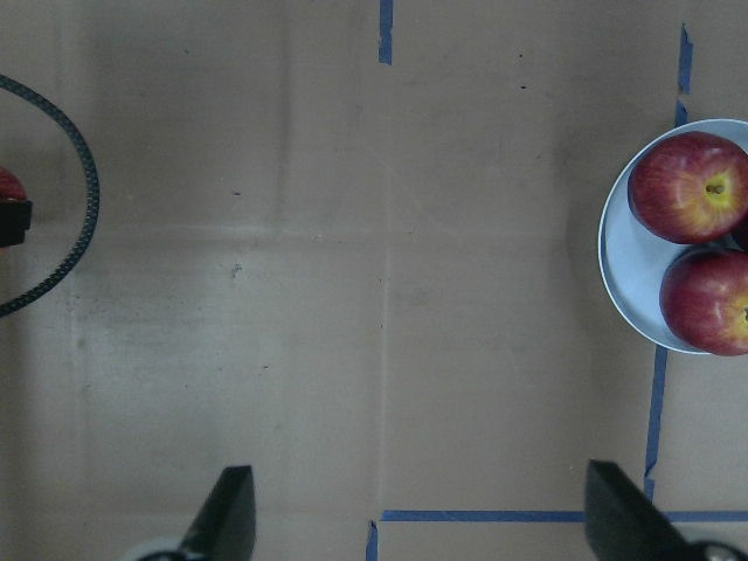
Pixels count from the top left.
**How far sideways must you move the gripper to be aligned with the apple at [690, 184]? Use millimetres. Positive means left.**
-199

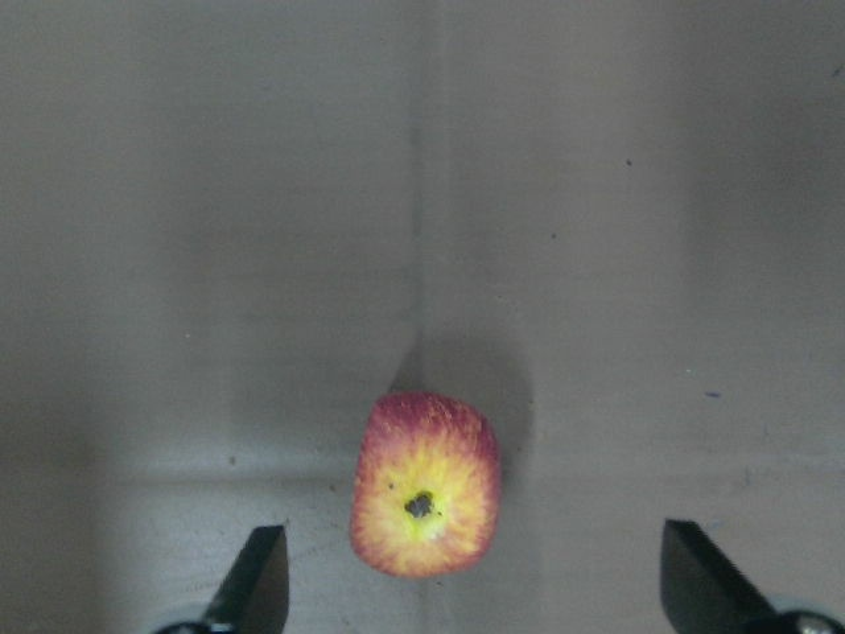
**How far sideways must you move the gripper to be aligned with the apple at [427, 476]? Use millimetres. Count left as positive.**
12

